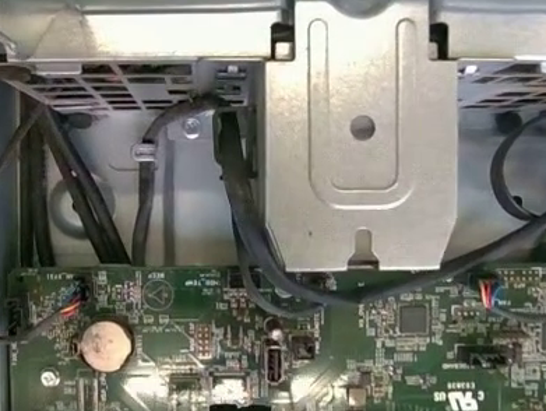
Operator: For point [108, 285] and point [390, 193], whose distance to the camera is larger?
Robot: Point [108, 285]
Operator: What's the camera depth reading for the silver drive cage @ [365, 122]?
Robot: 14.2 centimetres
Operator: How far back from the lens is point [155, 366]?
Robot: 21.8 centimetres
Operator: Distance of point [481, 195] from the lens?
Robot: 24.7 centimetres
Operator: What's the camera depth reading for point [74, 246]?
Robot: 22.9 centimetres
Operator: What distance separates point [176, 277] from the camera?
Robot: 21.8 centimetres
